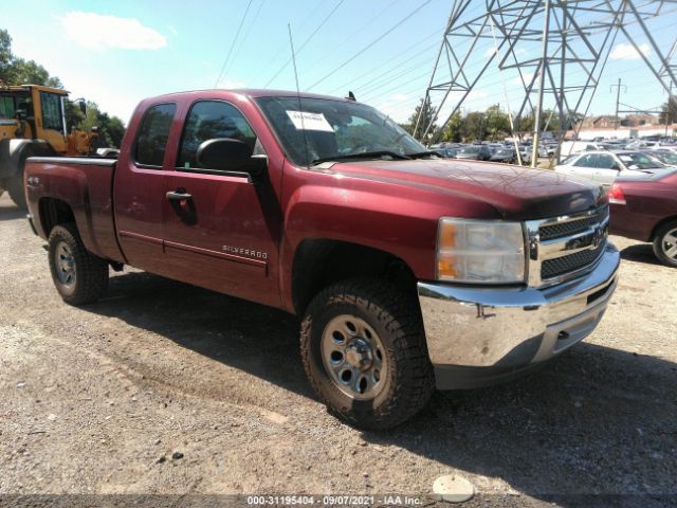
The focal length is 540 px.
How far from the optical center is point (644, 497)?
8.08 feet

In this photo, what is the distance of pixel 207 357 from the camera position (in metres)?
4.09

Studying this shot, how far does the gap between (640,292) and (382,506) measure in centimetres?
455

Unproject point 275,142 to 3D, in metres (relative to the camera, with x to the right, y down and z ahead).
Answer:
(-0.39, -0.69, 3.32)

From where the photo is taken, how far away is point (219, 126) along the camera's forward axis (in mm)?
3762

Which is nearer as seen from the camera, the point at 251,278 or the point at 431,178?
the point at 431,178

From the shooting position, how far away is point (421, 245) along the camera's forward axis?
256cm

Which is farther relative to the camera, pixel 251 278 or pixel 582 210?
pixel 251 278

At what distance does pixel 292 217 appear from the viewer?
3096 millimetres

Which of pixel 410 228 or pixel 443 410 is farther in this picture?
pixel 443 410

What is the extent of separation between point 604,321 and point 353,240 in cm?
310

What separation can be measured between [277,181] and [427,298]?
122cm

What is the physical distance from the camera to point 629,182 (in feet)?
24.0

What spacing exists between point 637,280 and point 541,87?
12053 mm

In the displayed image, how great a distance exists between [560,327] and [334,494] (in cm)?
135

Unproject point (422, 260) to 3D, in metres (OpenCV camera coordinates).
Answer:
(0.40, 0.03, 2.57)

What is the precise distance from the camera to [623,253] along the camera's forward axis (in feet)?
25.8

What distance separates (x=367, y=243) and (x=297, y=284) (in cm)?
64

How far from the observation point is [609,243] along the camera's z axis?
3551mm

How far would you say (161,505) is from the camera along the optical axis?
244 centimetres

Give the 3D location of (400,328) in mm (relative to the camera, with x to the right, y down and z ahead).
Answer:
(314, 378, 2730)
